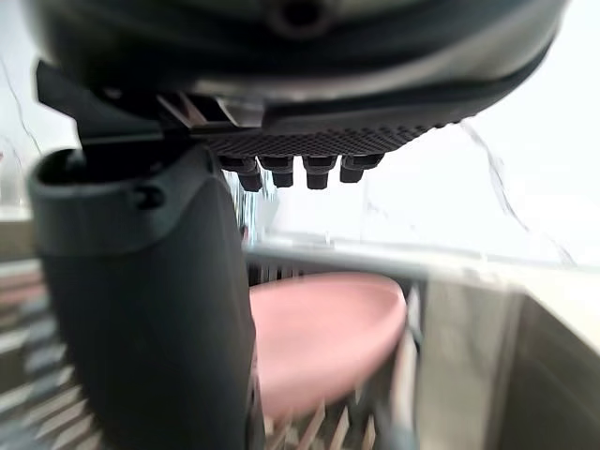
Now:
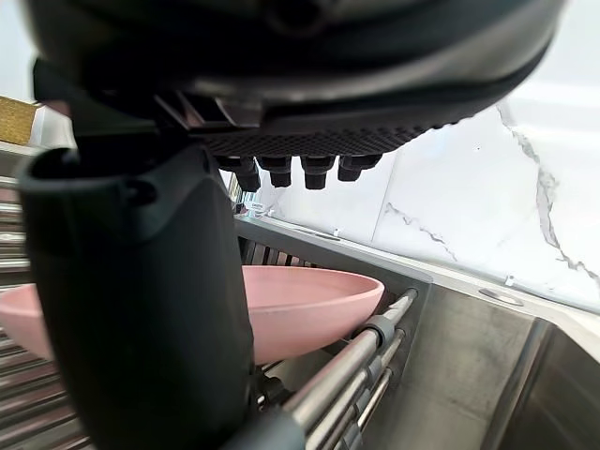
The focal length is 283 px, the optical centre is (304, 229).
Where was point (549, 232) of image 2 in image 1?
[506, 206]
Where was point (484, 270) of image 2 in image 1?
[460, 247]
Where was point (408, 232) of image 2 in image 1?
[387, 227]
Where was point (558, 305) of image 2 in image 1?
[524, 265]
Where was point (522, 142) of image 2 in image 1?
[472, 135]
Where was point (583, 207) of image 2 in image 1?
[529, 181]
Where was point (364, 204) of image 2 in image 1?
[348, 208]
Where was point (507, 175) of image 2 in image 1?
[464, 164]
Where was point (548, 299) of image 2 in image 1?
[516, 261]
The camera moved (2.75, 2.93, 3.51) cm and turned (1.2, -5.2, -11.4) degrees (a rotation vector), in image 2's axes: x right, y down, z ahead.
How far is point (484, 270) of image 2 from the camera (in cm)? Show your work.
In image 1: (460, 247)
Lens distortion: small
With the camera's turn undone = (460, 247) rotated by (-1.2, 5.2, 11.4) degrees = (488, 289)
Disparity in y = 289 − 270 = 19 px
Pixels from centre = 289 − 229 = 60 px
Depth = (focal length × move down − pixels from centre × move ahead) / disparity = (283 × 2.93 − 60 × 3.51) / 19 = (829.19 − 210.6) / 19 = 618.59 / 19 = 32.6 cm
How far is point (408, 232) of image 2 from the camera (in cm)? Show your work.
In image 1: (387, 227)
Lens distortion: small
With the camera's turn undone = (387, 227) rotated by (-1.2, 5.2, 11.4) degrees = (414, 253)
Disparity in y = 253 − 232 = 21 px
Pixels from centre = 253 − 229 = 24 px
Depth = (focal length × move down − pixels from centre × move ahead) / disparity = (283 × 2.93 − 24 × 3.51) / 21 = (829.19 − 84.24) / 21 = 744.95 / 21 = 35.5 cm
